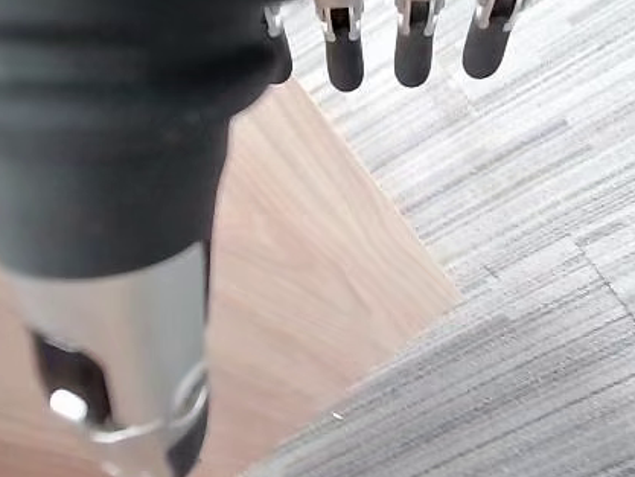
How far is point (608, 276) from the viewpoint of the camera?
0.648 meters

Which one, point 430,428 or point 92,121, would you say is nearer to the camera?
point 92,121

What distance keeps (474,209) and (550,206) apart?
0.355 ft

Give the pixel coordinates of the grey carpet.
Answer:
(619, 284)

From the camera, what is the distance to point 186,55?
57 mm

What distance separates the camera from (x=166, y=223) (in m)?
0.070

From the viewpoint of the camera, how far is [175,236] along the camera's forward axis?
0.240ft

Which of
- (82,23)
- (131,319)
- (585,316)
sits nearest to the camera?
(82,23)

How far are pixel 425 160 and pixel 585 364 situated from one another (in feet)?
1.270

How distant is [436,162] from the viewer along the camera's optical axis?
812 millimetres

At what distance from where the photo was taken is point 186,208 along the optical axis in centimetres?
7.1

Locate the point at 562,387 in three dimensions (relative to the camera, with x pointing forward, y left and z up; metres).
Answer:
(0.622, -0.312, -0.189)

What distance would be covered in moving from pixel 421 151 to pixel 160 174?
2.635 ft

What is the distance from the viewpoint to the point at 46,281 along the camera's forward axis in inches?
2.82

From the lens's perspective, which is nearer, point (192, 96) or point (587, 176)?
point (192, 96)

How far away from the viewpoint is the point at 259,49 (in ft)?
0.214

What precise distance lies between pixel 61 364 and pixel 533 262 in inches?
27.74

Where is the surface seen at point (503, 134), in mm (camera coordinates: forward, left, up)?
(784, -307, 172)
